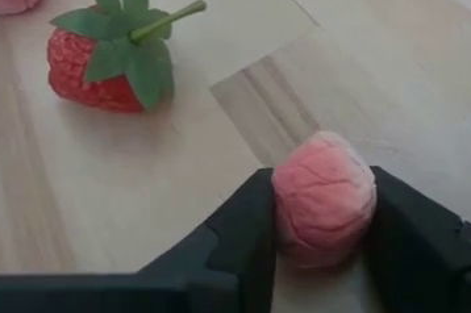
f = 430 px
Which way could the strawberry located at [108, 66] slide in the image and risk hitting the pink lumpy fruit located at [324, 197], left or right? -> right
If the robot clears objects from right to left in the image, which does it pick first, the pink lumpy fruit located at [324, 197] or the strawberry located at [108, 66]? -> the pink lumpy fruit
